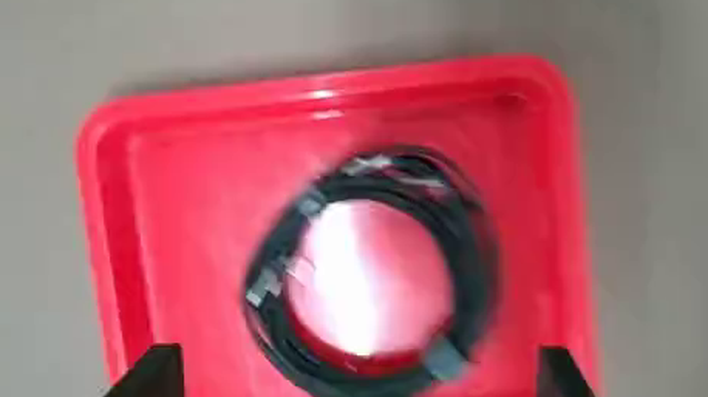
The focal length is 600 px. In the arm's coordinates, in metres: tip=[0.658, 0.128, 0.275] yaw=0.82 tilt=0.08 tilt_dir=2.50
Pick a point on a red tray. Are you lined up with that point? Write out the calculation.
Red tray: pixel (189, 173)
Where the gripper would land: (394, 213)
Offset right in the picture: about -0.145 m
Offset up in the picture: about 0.028 m
Picture right, in the arm's axes = (cos(yaw), sin(yaw)) = (cos(0.82), sin(0.82)) = (0.682, 0.731)
Picture up, in the arm's axes = (-sin(yaw), cos(yaw)) = (-0.731, 0.682)
Move = offset right * picture right + offset up * picture up = -0.145 * (0.682, 0.731) + 0.028 * (-0.731, 0.682) = (-0.119, -0.087) m
New position = tip + move = (0.658, 0.128) + (-0.119, -0.087) = (0.539, 0.041) m
Distance to move = sqrt((-0.119)^2 + (-0.087)^2) = 0.147 m
Lined up (within 0.02 m)? 0.147 >= 0.02, so no
